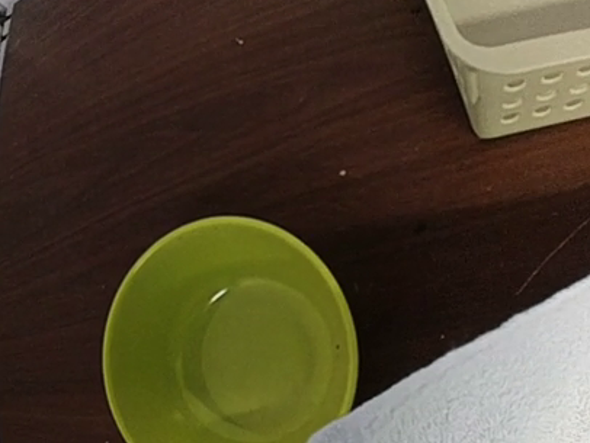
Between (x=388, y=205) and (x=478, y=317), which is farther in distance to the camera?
(x=388, y=205)

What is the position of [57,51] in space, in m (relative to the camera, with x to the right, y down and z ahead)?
(-0.191, -0.142, 0.350)

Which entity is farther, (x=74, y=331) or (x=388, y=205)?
(x=74, y=331)

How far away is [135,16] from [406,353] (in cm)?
29.0

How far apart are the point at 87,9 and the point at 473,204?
0.33 m

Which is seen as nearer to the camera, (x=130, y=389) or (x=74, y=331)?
(x=130, y=389)

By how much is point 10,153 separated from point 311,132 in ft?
0.82

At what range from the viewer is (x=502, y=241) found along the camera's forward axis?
202mm

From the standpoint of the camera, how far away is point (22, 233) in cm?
31.1

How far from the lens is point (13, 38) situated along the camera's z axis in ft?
1.27

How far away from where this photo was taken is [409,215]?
0.22 m

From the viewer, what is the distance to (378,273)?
0.22m

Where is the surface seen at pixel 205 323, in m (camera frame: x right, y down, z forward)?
(-0.042, 0.048, 0.226)

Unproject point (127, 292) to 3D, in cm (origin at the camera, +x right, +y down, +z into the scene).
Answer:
(-7.3, 3.0, 20.3)

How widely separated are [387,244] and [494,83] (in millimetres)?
90

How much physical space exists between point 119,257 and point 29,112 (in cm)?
16.9

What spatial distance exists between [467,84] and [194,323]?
159 millimetres

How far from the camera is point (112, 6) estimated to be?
1.109 feet

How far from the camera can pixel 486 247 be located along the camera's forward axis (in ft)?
0.67

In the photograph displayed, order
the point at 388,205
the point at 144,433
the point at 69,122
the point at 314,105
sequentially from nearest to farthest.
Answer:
the point at 144,433 → the point at 388,205 → the point at 314,105 → the point at 69,122

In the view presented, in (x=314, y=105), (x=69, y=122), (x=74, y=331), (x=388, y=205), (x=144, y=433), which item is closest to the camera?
(x=144, y=433)

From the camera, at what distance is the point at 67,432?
25.7cm

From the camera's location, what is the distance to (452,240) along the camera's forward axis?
0.688 ft
